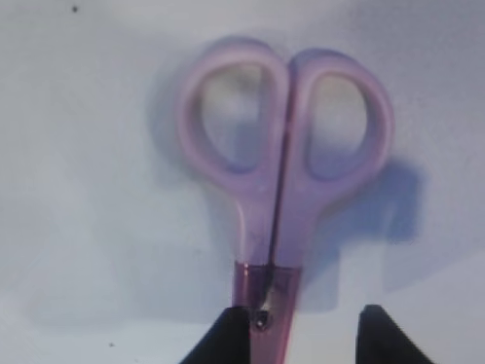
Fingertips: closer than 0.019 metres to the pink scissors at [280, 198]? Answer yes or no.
No

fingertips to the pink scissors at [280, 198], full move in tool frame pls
0.006 metres left, 0.032 metres up, 0.016 metres forward

